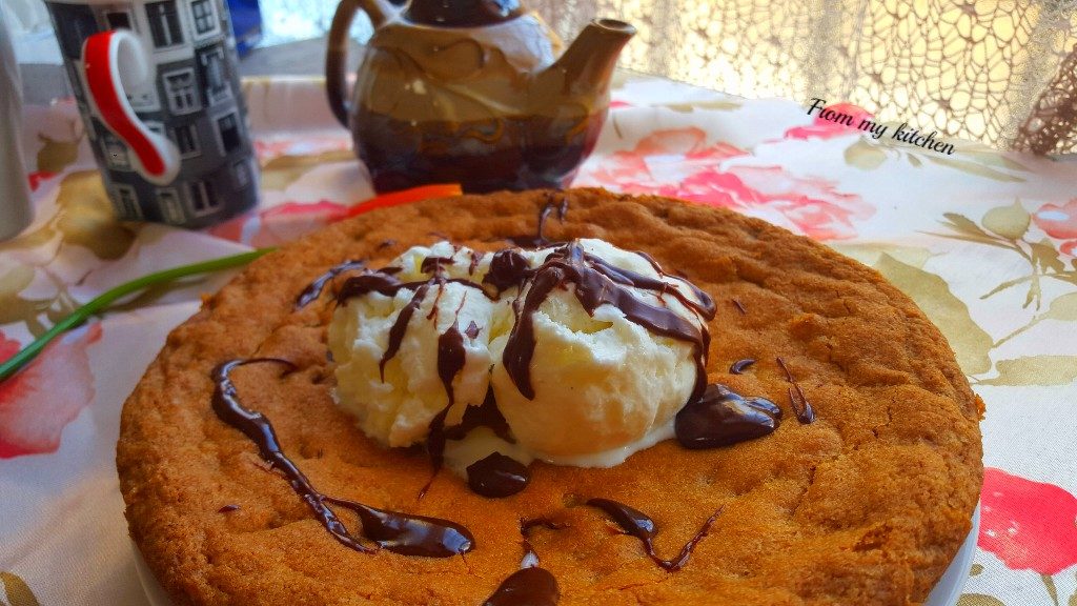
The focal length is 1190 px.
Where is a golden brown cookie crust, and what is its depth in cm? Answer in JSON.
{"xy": [769, 487], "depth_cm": 31.8}
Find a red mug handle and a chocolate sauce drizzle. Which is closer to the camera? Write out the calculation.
Red mug handle: pixel (116, 105), depth: about 45.1 cm
Chocolate sauce drizzle: pixel (318, 503), depth: about 31.9 cm
Comparison: 31.9 < 45.1
Closer to the camera: chocolate sauce drizzle
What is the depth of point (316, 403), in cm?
35.4
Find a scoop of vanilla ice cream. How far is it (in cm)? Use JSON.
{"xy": [595, 374], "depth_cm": 32.0}
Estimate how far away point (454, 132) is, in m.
0.470
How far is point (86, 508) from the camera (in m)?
0.374
